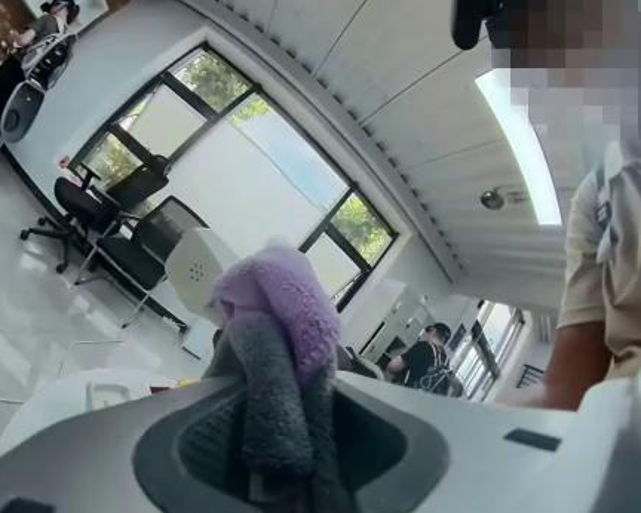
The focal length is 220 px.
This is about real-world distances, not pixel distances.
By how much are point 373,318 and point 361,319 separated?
0.163 meters

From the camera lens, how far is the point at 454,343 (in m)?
3.477

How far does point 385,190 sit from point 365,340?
1.792 metres

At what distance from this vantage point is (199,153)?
211.7 cm

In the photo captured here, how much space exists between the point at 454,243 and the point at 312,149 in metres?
2.349

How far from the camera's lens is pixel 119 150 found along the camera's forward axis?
1776 mm

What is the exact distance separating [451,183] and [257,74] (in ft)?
8.274

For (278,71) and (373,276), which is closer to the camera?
(278,71)

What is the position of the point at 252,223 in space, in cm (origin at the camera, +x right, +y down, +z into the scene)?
(-75.4, -38.2, 242.5)

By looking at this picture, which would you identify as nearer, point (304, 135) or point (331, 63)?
point (331, 63)

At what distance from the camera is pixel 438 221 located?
115.16 inches

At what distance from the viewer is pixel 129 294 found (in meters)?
1.600

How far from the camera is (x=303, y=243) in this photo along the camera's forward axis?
262.6cm

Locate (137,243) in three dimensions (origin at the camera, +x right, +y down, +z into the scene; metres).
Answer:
(-1.501, -0.110, 1.477)

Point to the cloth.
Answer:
[279,312]

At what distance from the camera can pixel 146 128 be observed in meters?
1.876

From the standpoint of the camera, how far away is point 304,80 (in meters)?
2.130
